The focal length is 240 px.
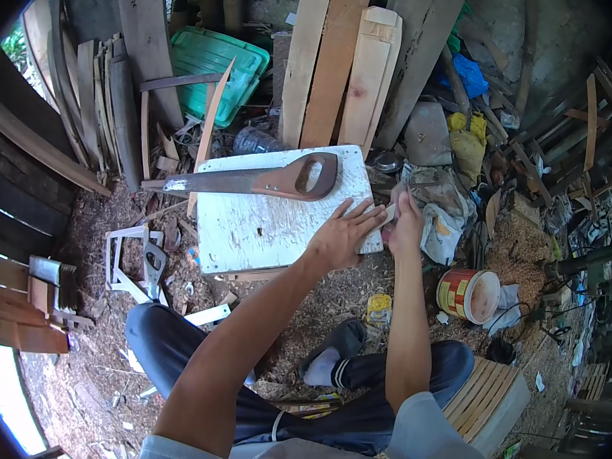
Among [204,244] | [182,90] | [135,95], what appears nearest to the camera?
[204,244]

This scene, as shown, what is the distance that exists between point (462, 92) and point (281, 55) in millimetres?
738

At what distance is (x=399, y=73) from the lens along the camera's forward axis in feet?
1.929

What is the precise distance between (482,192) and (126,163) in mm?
1644

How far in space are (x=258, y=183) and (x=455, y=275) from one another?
0.740 m

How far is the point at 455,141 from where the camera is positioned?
2.467 ft

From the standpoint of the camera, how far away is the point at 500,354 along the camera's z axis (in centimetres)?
70.6

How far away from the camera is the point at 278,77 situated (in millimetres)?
736

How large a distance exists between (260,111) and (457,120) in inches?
34.39

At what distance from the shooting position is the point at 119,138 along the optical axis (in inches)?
25.36

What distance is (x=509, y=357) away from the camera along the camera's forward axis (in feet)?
2.203

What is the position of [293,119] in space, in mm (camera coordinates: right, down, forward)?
(-43, -375, 740)

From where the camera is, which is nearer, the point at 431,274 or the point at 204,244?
the point at 204,244

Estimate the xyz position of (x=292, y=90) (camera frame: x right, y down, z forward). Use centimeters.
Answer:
(-4.3, -44.0, 65.7)

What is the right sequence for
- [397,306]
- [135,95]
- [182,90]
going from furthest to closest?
[182,90] → [135,95] → [397,306]

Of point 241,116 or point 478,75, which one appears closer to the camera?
point 478,75

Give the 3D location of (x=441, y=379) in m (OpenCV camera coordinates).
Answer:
(0.289, 0.325, 0.369)

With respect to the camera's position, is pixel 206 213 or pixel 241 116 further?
pixel 241 116

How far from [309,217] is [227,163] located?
0.654ft

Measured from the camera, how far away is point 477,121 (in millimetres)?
794

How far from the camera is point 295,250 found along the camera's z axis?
0.427m

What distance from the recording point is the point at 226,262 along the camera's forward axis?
404mm

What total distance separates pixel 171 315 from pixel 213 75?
0.724 m
